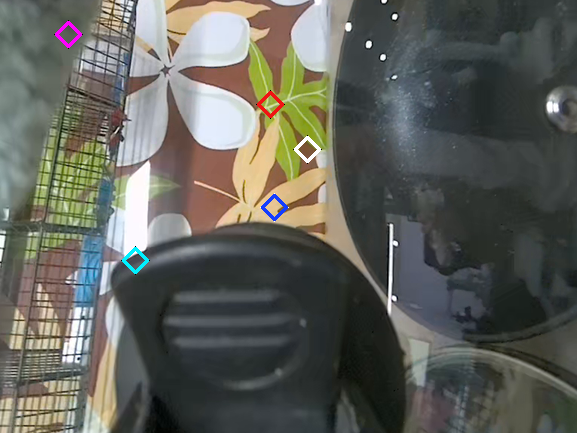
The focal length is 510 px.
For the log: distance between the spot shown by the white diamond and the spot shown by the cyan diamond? 25.1 inches
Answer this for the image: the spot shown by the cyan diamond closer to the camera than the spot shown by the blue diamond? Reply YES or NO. YES
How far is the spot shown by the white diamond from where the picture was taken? 27.8 inches
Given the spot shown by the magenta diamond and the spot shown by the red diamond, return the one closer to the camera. The spot shown by the magenta diamond
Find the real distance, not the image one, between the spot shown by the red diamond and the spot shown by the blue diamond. 5.2 inches
